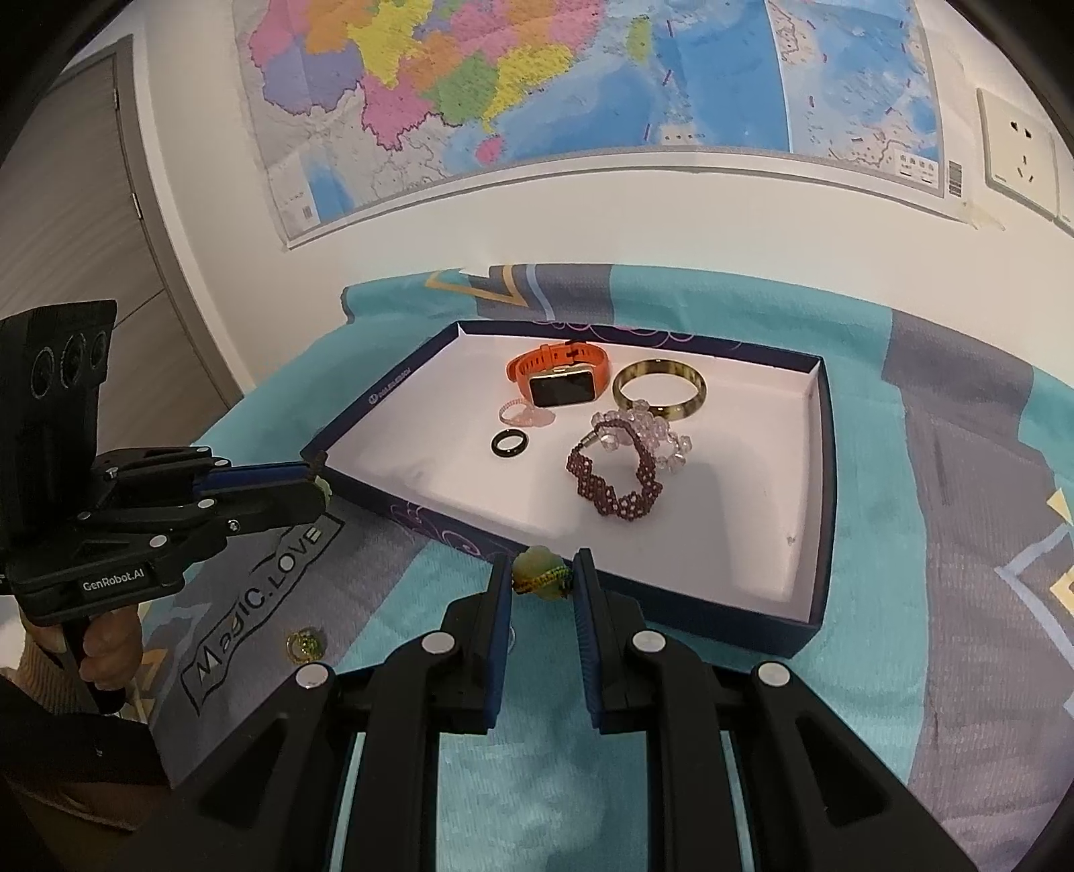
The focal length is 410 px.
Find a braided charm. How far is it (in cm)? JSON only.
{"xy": [540, 573], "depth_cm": 11.9}
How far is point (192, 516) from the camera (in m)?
0.103
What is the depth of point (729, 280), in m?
0.295
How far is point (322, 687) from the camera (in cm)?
6.2
